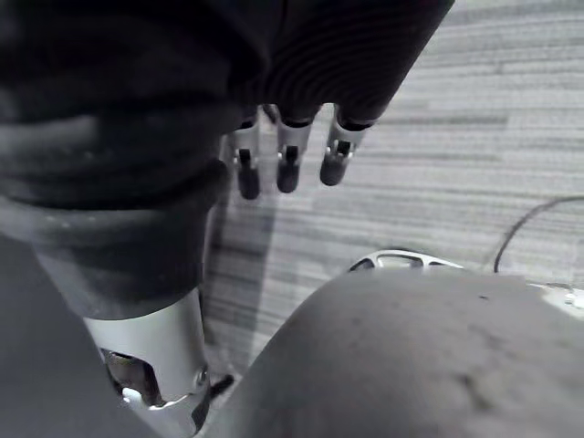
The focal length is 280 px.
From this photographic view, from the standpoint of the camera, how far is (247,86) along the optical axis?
0.062m

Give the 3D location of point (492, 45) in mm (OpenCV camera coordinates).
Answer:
(396, -354, 524)

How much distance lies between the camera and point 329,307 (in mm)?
137

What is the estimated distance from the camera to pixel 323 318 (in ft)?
0.427

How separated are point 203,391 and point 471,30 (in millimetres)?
746

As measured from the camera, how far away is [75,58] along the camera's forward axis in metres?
0.034

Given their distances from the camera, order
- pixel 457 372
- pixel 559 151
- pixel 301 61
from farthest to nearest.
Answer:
pixel 559 151
pixel 457 372
pixel 301 61

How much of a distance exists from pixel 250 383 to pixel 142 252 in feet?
0.229

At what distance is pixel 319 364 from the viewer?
108 millimetres

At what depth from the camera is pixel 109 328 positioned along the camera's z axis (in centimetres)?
6.2

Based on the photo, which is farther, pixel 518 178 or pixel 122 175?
pixel 518 178

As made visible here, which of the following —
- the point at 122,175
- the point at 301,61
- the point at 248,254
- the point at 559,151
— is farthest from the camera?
the point at 248,254

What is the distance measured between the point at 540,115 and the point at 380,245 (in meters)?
0.361

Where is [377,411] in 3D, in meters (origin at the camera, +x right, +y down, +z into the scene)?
(0.027, 0.053, 0.081)

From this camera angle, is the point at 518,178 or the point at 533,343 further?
the point at 518,178

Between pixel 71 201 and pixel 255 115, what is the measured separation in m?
0.071

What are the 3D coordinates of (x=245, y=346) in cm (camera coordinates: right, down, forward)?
(-10.2, 29.6, 70.0)

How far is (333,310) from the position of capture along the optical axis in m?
0.135

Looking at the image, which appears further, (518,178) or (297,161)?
(518,178)

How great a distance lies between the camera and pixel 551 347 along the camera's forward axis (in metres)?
0.116

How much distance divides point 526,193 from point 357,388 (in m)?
0.578

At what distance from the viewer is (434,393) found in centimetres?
9.4

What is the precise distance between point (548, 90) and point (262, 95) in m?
0.663
